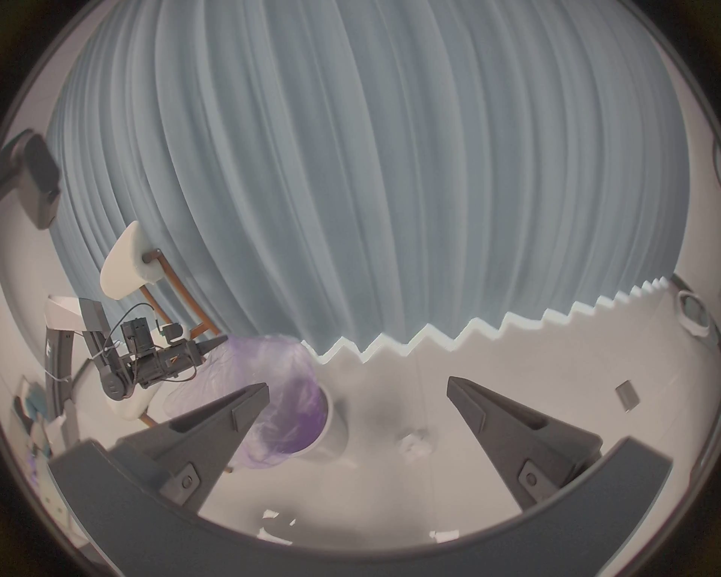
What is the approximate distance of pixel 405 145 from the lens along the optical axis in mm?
424

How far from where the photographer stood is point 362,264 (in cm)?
65.4

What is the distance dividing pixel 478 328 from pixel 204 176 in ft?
3.848

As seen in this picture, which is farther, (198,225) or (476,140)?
(198,225)

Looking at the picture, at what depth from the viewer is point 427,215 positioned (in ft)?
1.744

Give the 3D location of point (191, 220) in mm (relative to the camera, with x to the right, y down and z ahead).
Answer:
(-607, -254, 538)

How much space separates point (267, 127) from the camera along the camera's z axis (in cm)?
42.3

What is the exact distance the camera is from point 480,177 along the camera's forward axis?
0.422 metres

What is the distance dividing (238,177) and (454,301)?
0.769 meters

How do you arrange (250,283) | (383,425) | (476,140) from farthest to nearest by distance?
1. (250,283)
2. (383,425)
3. (476,140)

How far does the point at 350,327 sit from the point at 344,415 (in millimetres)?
317

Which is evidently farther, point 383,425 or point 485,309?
point 485,309

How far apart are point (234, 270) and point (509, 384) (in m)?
1.046

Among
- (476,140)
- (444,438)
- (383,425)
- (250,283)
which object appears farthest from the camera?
(250,283)

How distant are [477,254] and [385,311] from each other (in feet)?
1.266

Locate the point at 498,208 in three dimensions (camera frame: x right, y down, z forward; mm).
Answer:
(418, -245, 474)

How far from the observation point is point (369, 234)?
0.561m

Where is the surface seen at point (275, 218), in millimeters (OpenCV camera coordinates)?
(-258, -224, 549)

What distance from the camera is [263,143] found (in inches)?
17.54

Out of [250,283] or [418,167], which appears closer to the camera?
[418,167]

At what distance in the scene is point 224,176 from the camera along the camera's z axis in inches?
19.70

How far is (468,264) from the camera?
54.2 centimetres

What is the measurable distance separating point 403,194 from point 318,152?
0.833ft
